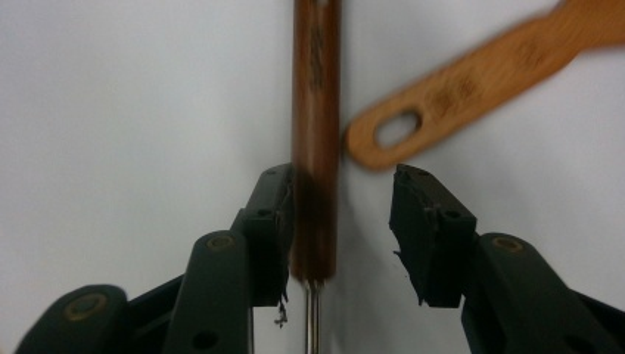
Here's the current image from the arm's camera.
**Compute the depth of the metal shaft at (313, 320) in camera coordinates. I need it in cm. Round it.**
About 10 cm.

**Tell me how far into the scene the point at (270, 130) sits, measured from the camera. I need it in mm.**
About 126 mm.

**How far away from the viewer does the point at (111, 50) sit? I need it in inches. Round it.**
About 5 in.

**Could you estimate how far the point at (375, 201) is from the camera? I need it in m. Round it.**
About 0.13 m.

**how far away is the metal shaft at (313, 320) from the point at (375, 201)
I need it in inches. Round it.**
About 2 in.

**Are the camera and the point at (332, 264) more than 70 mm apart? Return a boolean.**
True

